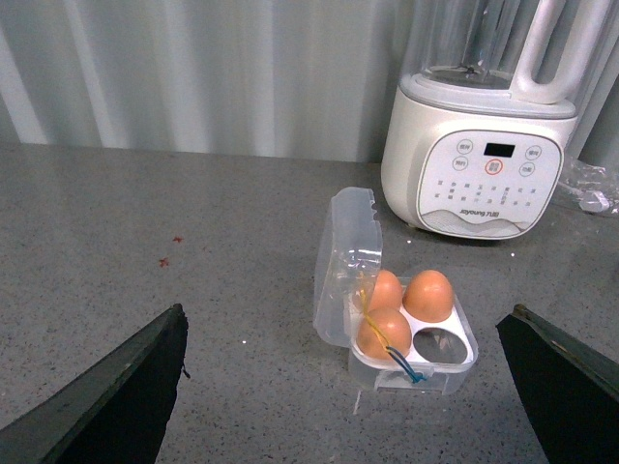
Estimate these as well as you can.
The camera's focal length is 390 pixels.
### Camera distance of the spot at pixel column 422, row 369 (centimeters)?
~28.2 cm

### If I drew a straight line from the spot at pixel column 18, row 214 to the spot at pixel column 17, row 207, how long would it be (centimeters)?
~2.3 cm

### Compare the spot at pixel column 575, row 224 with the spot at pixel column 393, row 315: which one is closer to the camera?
The spot at pixel column 393, row 315

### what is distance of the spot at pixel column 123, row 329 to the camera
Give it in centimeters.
~34.3 cm

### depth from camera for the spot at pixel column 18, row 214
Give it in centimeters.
~51.0 cm

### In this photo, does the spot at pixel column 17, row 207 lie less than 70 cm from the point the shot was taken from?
Yes

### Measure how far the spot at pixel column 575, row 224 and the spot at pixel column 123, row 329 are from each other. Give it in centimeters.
~61.5 cm

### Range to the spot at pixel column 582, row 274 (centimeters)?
~45.9 cm

